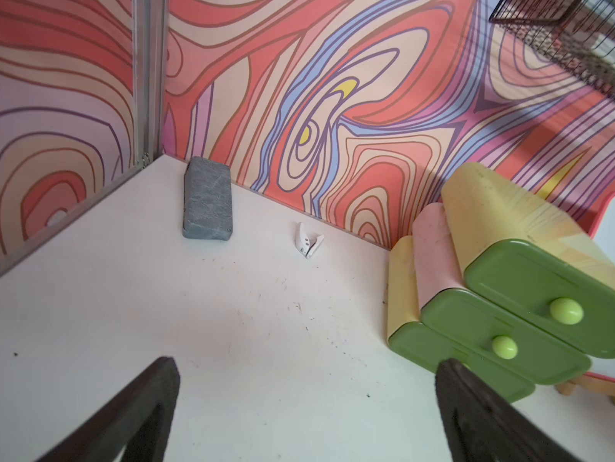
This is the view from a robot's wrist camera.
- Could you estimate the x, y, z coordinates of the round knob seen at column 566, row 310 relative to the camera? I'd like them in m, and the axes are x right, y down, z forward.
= (0.253, 0.078, 0.256)
